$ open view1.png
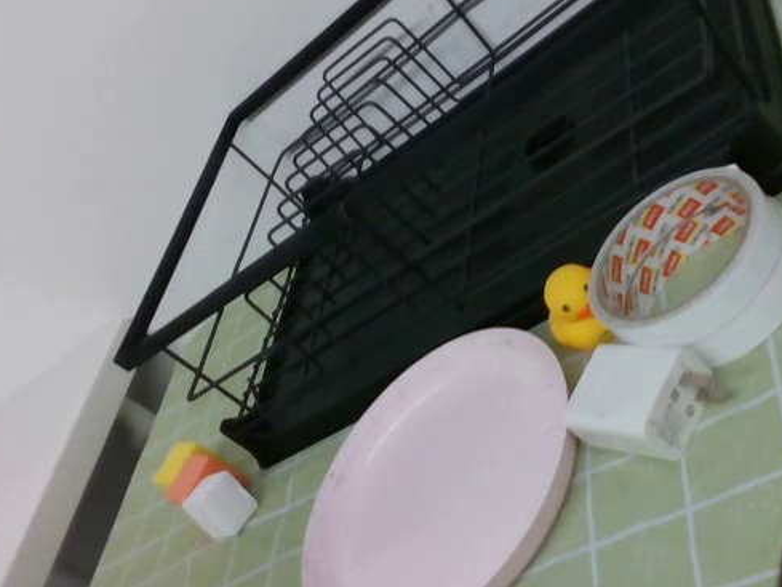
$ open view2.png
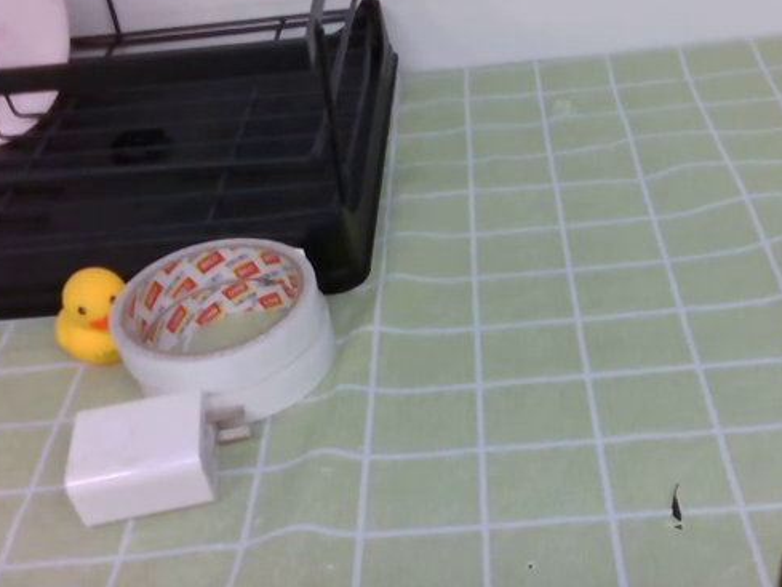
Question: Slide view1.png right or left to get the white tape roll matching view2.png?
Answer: Left

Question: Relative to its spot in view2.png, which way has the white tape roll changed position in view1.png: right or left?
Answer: Right

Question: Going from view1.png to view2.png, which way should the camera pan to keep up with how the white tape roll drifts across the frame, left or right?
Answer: Left

